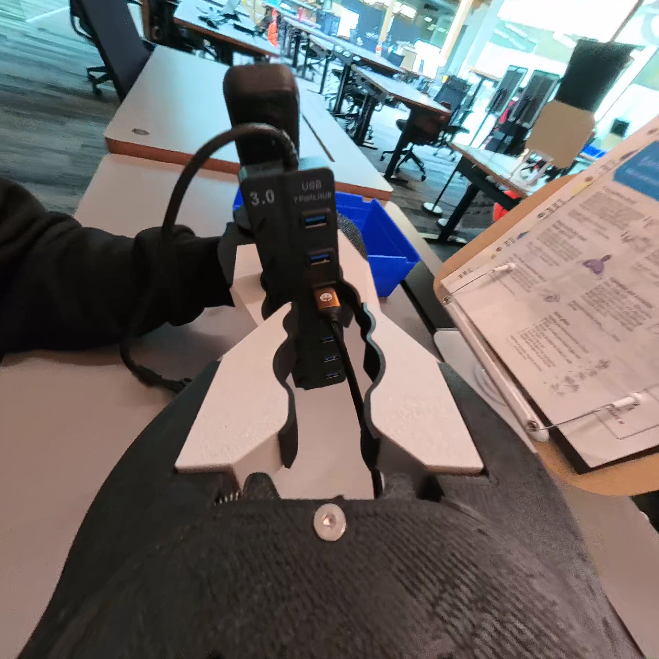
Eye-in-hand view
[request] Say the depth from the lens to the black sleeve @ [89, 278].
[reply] It's about 27.4 cm away.
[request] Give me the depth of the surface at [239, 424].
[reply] 7.2 cm from the camera.
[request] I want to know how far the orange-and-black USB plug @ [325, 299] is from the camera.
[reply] That's 16.4 cm.
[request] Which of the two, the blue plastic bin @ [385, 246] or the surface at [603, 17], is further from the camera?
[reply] The farther one is the surface at [603, 17].
